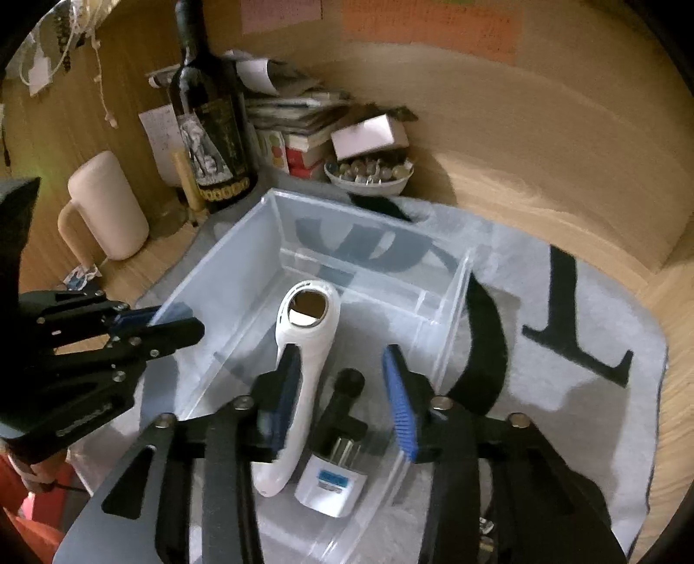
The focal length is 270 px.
Query: Of the spot at (230, 251) and the white plug near (331, 481), is the latter farther from the camera?
Result: No
Query: Depth-wise, the spot at (256, 102) or the small black microphone near (345, 401): which comes first?
Result: The small black microphone near (345, 401)
Query: What is the Euclidean distance between the white plug near (331, 481) and the small black microphone near (345, 401)? Roughly is fine. Say it as you would aloud.
Result: Six centimetres
Query: From this vantage point, how far off is the spot at (454, 408)? Roughly is fine. Say it as you would aloud.
Result: Seven centimetres
Query: How far away from the viewer does the spot at (250, 90) sit? Roughly is fine. Say it as you would aloud.
Result: Twenty-four centimetres
Query: Nearer to camera: the spot at (532, 224), or the spot at (194, 308)?
Result: The spot at (194, 308)
Query: Please give distance of the spot at (319, 405) from the spot at (250, 90). Roughly is fine. Say it as you would aloud.
Result: Thirty-three centimetres
Query: Kindly provide the distance between the spot at (454, 408) and the spot at (194, 308). Roughly is fine. Say it as you would aloud.
Result: Seventeen centimetres
